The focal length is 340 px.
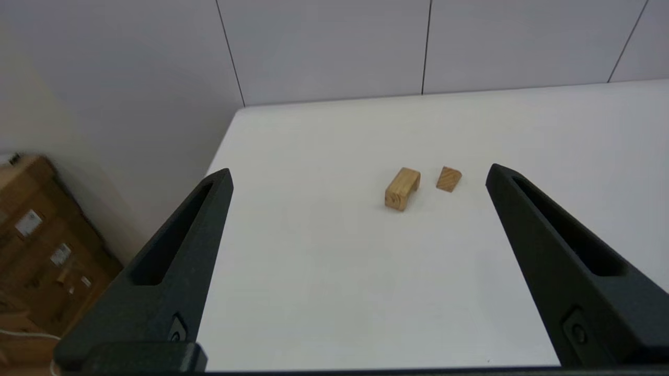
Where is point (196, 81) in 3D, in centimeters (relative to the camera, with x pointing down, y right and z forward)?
(-23.9, -30.7, 71.9)

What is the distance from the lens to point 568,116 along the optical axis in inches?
25.20

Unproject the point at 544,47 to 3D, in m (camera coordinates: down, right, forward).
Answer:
(-0.295, 0.417, 0.680)

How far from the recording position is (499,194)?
0.389ft

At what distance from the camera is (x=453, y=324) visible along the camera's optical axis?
13.65 inches

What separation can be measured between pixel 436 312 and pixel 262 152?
39.9 cm

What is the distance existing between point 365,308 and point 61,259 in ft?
3.541

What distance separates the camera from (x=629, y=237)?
41.6 cm

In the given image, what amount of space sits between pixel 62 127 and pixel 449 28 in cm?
97.3

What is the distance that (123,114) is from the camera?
77.1 centimetres

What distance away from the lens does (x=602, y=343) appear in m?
0.070

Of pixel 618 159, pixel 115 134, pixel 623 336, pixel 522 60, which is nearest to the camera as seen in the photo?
pixel 623 336

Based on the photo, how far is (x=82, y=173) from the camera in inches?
38.57

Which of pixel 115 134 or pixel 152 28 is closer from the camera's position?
pixel 152 28

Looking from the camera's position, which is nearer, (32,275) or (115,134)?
(115,134)

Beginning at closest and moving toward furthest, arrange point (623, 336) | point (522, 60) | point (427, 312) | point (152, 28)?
point (623, 336), point (427, 312), point (152, 28), point (522, 60)

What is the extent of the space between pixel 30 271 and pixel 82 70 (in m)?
0.591

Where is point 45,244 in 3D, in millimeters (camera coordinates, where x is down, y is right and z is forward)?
(147, -836, 949)

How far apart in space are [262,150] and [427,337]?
42.0 centimetres

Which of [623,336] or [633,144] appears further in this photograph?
[633,144]

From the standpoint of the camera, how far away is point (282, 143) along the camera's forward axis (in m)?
0.626

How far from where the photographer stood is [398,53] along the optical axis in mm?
683

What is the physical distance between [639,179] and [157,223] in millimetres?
1141
